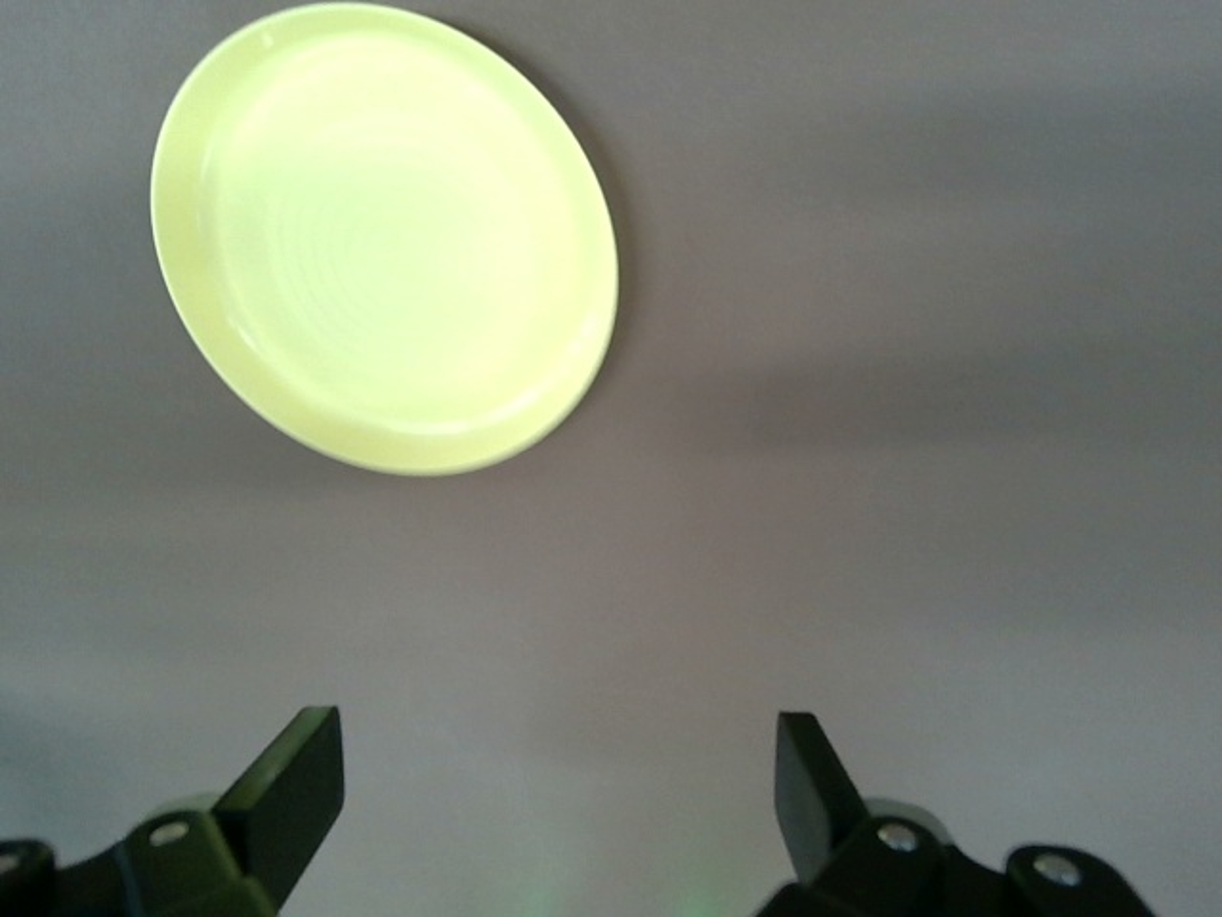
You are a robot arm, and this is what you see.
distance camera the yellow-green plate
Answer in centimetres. Estimated at 30.0 centimetres.
